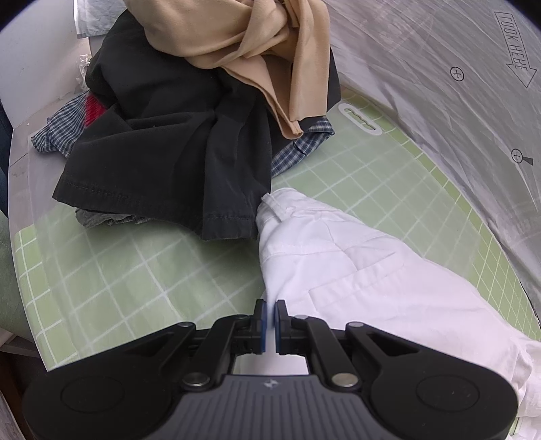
Ranking pixel [323, 144] and pixel [68, 357] by distance from the camera, which comes out farther? Tell me briefly.
Answer: The farther one is pixel [323, 144].
Pixel [106, 292] closer than 50 cm to the lens?
Answer: yes
Find the distance between pixel [282, 40] and the camera. (Unit: cm) Tell me briefly.
Answer: Roughly 18.9 cm from the viewpoint.
What's the distance from my viewpoint to pixel [391, 177] (cm)? Tell me briefly.
Answer: Somewhere near 36.6 cm.
